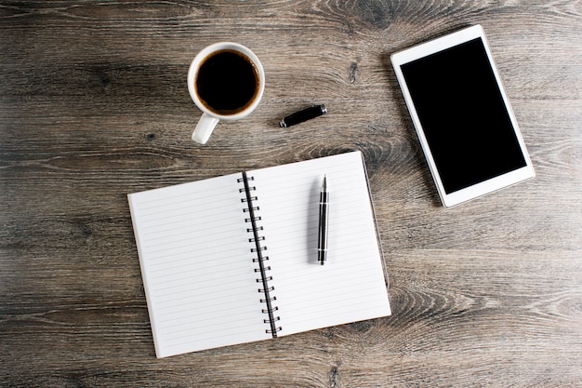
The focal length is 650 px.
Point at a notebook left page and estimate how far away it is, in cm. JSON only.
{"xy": [198, 265], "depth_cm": 83.2}
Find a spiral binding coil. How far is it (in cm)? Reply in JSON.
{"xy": [259, 256], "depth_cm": 83.0}
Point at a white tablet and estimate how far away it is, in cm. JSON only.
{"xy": [462, 116], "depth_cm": 83.7}
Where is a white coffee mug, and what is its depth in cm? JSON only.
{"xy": [224, 85], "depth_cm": 79.0}
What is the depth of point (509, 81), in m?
0.87
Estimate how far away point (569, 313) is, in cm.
87.2
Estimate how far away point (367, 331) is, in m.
0.86
